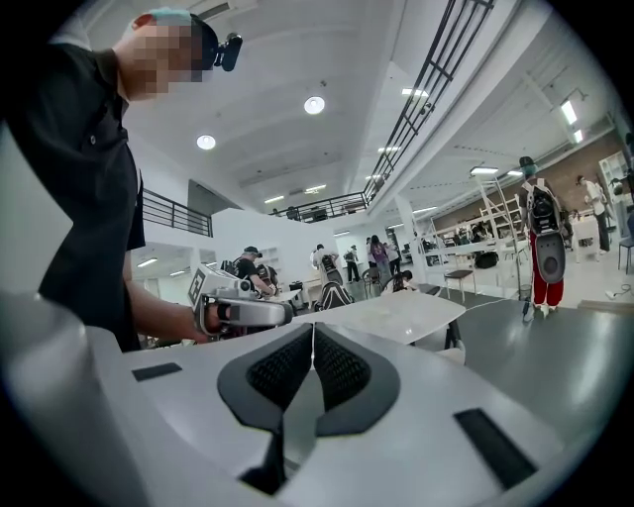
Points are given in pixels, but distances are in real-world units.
<question>How much is the distance from the point at x=316, y=275 to the point at x=404, y=334?</question>
<answer>12.2 ft</answer>
<question>Quick one: depth of the point at x=316, y=275?</question>
<answer>13.8 ft</answer>
<question>Find the depth of the point at x=195, y=155.</question>
<answer>13.0 ft</answer>
<question>Need depth of the point at x=242, y=223 from the camera.</question>
<answer>14.8 ft</answer>
<question>How much deeper does the point at x=305, y=276 sit in the image than the point at x=404, y=334?</question>
<answer>12.5 ft</answer>
<question>How far back from the lens is the point at x=200, y=175?</question>
<answer>14.5 ft</answer>
<question>Depth reading at the point at x=199, y=251?</question>
<answer>13.2 ft</answer>
